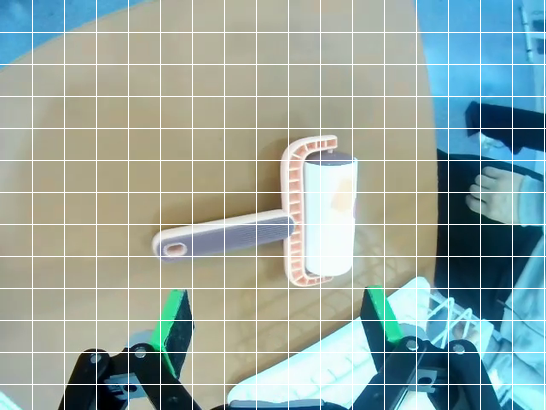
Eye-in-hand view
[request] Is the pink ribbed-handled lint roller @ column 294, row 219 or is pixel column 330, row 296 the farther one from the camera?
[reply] Ranking the pink ribbed-handled lint roller @ column 294, row 219 and pixel column 330, row 296 by depth, the farther comes out as pixel column 330, row 296.
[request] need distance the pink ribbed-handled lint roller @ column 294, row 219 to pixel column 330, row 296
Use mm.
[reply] The direct distance between the pink ribbed-handled lint roller @ column 294, row 219 and pixel column 330, row 296 works out to 130 mm.
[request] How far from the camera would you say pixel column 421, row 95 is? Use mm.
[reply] The estimated depth of pixel column 421, row 95 from the camera is 300 mm.
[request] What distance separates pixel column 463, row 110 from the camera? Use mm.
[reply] Pixel column 463, row 110 sits 1499 mm from the camera.
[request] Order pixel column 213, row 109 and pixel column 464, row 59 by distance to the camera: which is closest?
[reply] Between pixel column 464, row 59 and pixel column 213, row 109, the nearer to the camera turns out to be pixel column 213, row 109.
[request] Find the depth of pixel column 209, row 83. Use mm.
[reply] The estimated depth of pixel column 209, row 83 from the camera is 213 mm.
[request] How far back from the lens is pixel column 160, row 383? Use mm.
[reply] Pixel column 160, row 383 has a depth from the camera of 80 mm.
